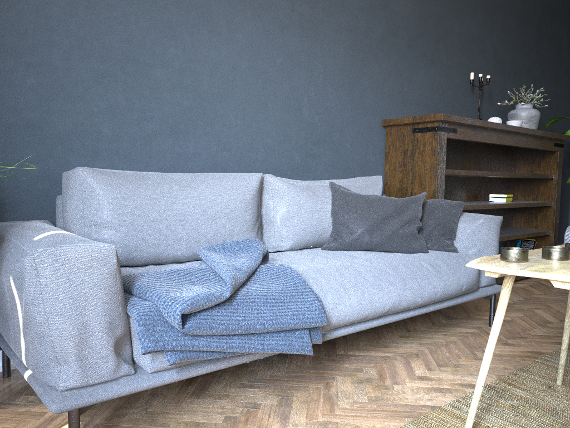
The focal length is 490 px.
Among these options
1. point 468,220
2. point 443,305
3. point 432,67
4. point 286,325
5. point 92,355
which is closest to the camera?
point 92,355

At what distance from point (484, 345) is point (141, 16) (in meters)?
2.18

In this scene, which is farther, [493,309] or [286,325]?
[493,309]

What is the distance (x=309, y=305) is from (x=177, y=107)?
4.05 feet

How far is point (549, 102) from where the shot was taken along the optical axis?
16.0 feet

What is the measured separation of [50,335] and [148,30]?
1.52 meters

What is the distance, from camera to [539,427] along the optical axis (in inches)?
60.7

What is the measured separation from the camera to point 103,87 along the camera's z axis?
6.93 feet

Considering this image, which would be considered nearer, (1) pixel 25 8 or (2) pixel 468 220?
(1) pixel 25 8

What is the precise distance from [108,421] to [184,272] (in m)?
0.51

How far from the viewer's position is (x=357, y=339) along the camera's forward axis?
2.39 m

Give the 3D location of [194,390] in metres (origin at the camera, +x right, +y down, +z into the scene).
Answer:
(-0.33, 0.61, 1.78)

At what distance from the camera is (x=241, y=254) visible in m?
1.79

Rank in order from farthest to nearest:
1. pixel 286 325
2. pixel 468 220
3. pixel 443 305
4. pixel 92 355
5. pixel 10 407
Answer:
1. pixel 468 220
2. pixel 443 305
3. pixel 10 407
4. pixel 286 325
5. pixel 92 355

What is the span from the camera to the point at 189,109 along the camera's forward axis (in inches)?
93.7

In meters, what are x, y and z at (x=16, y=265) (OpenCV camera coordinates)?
(-0.67, 0.11, 1.24)

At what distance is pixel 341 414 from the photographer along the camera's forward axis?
63.5 inches

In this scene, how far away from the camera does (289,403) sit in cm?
168

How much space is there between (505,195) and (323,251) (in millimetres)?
2196

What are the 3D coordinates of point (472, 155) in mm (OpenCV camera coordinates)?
(1503, -535, 3961)

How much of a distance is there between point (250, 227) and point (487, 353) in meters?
1.13

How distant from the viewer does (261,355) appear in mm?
1560

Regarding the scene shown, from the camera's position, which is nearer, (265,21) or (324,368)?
(324,368)
